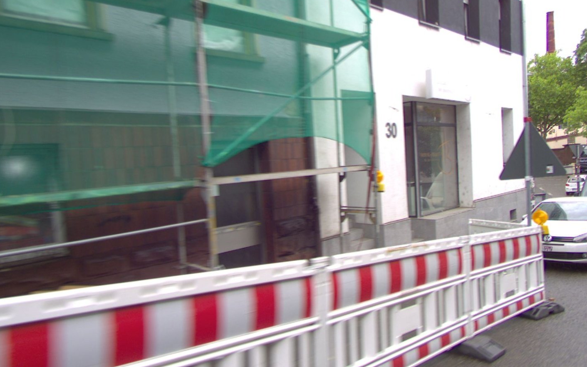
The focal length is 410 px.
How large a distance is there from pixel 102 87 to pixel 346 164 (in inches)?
166

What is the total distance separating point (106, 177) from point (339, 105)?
4.36 meters

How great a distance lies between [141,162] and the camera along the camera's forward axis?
4794 millimetres

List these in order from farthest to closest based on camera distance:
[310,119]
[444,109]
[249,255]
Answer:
[444,109] → [249,255] → [310,119]

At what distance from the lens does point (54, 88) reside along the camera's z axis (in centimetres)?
429

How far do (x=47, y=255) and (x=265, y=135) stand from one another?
123 inches

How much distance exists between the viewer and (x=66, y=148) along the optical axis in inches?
166

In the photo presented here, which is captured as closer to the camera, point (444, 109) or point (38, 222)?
point (38, 222)

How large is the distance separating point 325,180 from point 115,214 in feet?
12.1

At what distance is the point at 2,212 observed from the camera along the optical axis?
3.47 m

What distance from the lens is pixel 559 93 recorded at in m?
48.3

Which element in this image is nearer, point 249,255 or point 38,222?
point 38,222

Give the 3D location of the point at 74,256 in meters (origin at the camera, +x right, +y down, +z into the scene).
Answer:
(-2.41, 0.78, 4.38)

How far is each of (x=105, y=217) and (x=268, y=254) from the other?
276 centimetres

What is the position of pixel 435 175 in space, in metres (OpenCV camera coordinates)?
(4.05, -0.21, 12.16)

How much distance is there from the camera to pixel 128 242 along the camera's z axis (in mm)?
4787

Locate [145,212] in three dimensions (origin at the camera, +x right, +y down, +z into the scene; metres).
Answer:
(-1.82, 0.34, 4.97)

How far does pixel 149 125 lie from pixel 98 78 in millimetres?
1143

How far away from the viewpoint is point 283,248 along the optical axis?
6.54 m

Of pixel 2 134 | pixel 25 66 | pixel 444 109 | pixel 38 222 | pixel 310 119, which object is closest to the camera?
pixel 2 134

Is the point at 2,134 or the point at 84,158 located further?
the point at 84,158

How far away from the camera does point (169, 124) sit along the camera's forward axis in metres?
4.95

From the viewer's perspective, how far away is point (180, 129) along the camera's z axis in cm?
509
